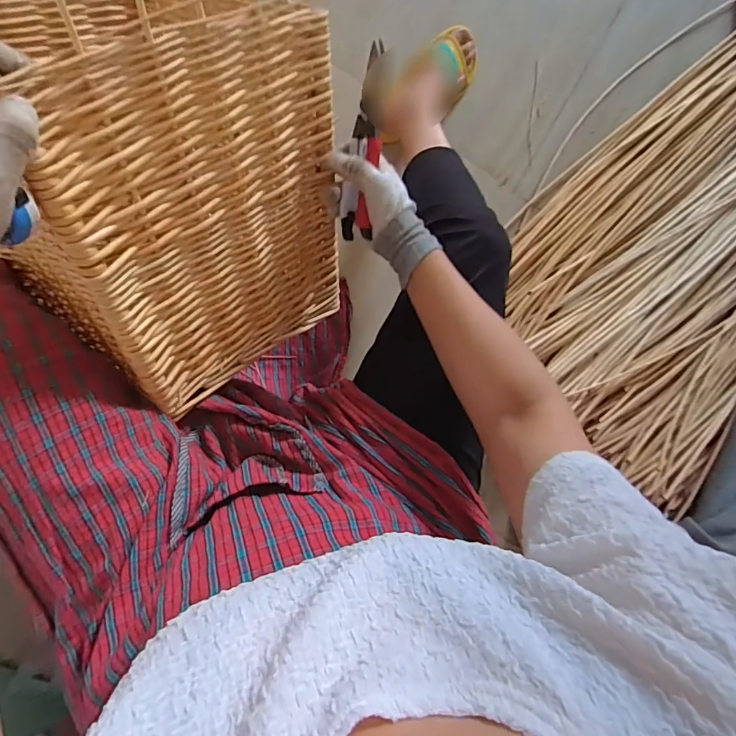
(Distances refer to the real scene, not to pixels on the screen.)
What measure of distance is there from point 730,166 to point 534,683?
1.07 metres

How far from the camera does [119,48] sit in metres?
0.34

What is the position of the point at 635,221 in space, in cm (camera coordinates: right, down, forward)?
(50.5, -27.7, 88.9)

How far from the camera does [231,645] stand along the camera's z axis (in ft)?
0.83

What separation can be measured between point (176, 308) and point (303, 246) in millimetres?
174

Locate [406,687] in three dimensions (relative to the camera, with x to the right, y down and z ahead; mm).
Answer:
(18, 152, 224)

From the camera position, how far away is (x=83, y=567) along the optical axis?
437 mm

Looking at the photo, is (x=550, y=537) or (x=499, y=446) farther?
(x=499, y=446)

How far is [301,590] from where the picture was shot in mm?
290

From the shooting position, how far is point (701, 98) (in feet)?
2.95

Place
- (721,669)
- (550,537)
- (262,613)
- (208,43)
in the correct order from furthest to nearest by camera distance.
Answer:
1. (208,43)
2. (550,537)
3. (262,613)
4. (721,669)

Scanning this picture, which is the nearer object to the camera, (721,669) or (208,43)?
(721,669)

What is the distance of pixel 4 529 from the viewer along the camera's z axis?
43.4cm

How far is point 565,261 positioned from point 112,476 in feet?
2.66

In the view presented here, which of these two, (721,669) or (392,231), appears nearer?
(721,669)

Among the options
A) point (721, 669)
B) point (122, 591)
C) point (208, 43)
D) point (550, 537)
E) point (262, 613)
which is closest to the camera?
point (721, 669)

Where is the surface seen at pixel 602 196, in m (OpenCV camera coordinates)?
(0.439, -0.321, 0.880)

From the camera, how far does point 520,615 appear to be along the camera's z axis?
10.05 inches

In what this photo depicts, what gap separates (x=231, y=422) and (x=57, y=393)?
175 mm

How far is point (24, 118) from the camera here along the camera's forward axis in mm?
295

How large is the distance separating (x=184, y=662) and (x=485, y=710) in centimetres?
15.2

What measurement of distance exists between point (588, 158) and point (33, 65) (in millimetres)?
902

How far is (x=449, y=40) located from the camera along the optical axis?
814 mm
